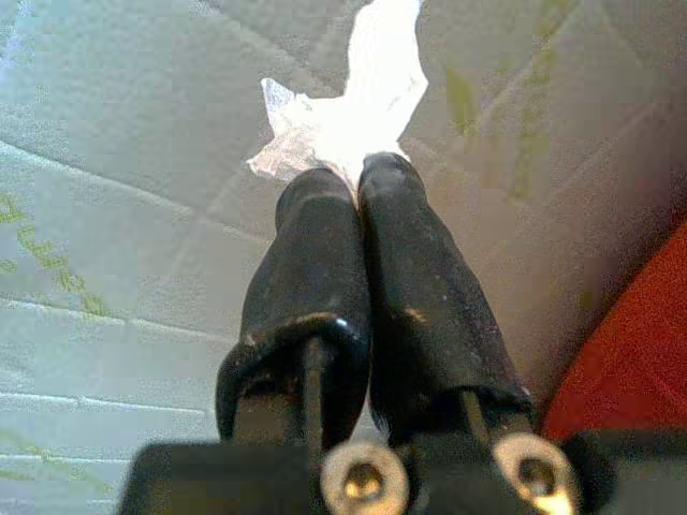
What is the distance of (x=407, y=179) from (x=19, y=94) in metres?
0.166

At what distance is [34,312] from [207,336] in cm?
9.6

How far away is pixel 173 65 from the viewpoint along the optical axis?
173 millimetres

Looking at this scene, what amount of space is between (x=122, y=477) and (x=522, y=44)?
46.8 centimetres

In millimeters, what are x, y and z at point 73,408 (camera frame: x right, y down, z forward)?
(-189, 112, 309)

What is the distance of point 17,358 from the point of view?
26.3 cm

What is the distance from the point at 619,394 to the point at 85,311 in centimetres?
39.9

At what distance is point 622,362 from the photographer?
0.348 meters

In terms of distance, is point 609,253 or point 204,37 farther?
point 609,253

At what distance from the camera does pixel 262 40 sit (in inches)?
6.81

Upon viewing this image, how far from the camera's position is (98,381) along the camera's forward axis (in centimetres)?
29.4

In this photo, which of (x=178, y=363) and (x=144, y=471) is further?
(x=178, y=363)

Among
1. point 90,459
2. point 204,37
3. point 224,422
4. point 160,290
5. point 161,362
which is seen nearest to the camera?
point 224,422

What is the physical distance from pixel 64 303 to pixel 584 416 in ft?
1.429

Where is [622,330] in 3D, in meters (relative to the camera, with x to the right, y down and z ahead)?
(0.233, 0.065, 0.350)

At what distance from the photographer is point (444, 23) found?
0.183 m

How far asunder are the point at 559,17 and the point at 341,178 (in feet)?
0.571

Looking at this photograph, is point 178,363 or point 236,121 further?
point 178,363

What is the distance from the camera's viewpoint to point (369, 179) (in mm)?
86

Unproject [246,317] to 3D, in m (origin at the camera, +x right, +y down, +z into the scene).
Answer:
(-0.015, 0.010, 0.069)

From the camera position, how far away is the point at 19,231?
0.677 feet

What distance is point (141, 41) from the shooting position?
0.540 feet

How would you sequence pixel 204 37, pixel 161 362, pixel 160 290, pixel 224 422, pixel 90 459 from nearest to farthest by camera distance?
pixel 224 422, pixel 204 37, pixel 160 290, pixel 161 362, pixel 90 459
